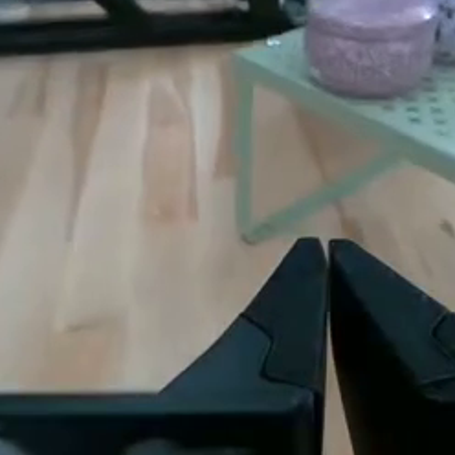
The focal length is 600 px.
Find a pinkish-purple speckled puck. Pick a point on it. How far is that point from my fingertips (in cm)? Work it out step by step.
Where the fingertips would meet: at (338, 270), depth ≈ 10.9 cm
Pinkish-purple speckled puck: at (369, 17), depth ≈ 26.5 cm
Ahead = object depth − fingertip depth = 26.5 − 10.9 = 15.6 cm
Right of the fingertips ≈ 2.9 cm
Down from the fingertips ≈ -8.5 cm
Distance = √(ahead² + right² + down²) = √(15.6² + 2.9² + (-8.5)²) = 18.0 cm
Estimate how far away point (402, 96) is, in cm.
28.8
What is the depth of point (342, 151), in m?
0.505
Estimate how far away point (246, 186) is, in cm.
38.1
